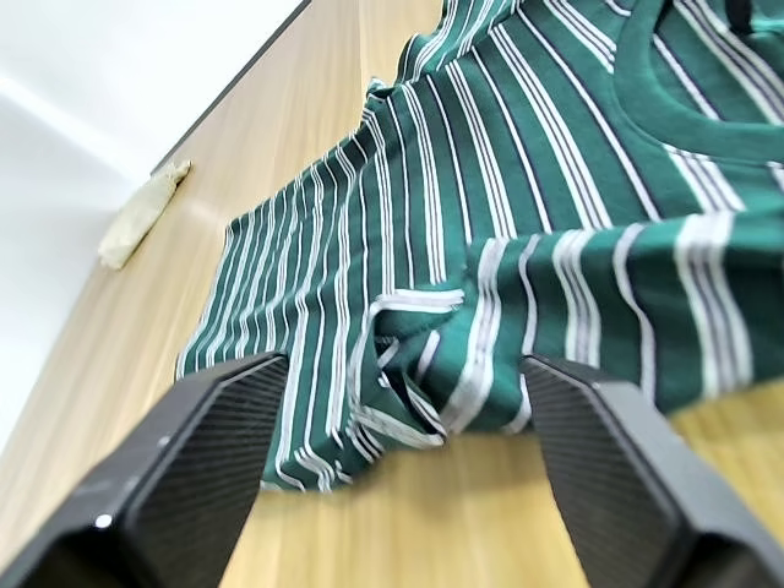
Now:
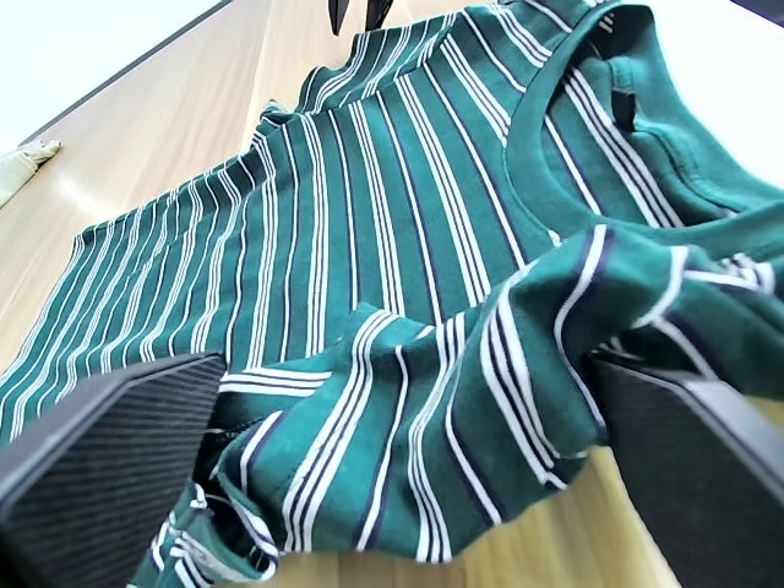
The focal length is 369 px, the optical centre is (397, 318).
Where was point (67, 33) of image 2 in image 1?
[179, 57]
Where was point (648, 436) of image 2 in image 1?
on the gripper
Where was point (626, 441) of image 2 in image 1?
on the gripper
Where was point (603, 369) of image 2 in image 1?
on the gripper
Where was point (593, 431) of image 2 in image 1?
moved
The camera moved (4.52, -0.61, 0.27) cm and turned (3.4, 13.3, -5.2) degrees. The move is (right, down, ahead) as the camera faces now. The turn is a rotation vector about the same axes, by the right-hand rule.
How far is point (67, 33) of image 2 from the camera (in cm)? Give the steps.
Same point in image 1: (179, 57)
Lens distortion: too large to triangulate
Depth by eye ≈ 62.6 cm
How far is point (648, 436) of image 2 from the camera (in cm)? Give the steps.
Same point in image 1: it moves with the camera, so can't triangulate
Depth by eye ≈ 6.6 cm
